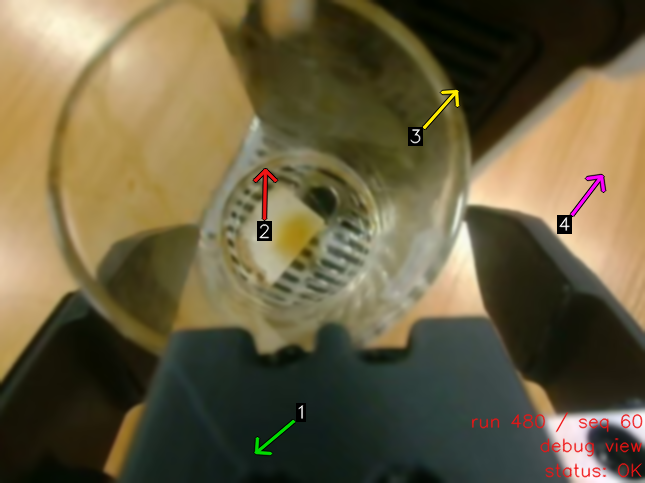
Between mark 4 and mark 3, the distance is 14.3 centimetres.
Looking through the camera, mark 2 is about 14.6 centimetres away.
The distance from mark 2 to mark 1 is 11.8 centimetres.
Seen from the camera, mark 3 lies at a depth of 7.9 centimetres.
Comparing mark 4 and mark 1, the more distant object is mark 4.
